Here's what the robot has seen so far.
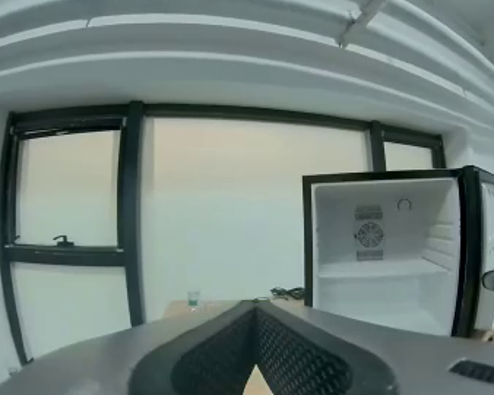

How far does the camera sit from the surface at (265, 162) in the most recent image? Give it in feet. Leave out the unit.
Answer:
4.4
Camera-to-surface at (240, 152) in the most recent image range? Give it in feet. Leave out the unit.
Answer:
4.4
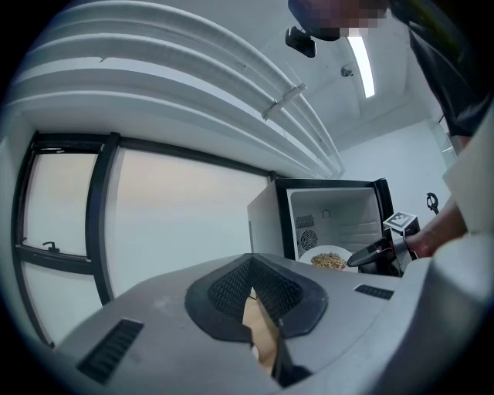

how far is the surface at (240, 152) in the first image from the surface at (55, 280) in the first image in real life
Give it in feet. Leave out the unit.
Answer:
4.5
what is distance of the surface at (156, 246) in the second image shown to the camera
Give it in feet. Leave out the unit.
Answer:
2.0
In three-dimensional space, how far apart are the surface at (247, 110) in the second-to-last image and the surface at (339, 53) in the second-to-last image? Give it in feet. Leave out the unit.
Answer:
2.1
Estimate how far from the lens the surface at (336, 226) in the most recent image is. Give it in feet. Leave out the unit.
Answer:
1.5
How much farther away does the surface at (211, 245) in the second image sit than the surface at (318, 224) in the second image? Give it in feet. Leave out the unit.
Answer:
1.3
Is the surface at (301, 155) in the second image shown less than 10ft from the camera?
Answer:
Yes.
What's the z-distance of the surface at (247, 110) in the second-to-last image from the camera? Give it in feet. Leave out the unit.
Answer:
4.3
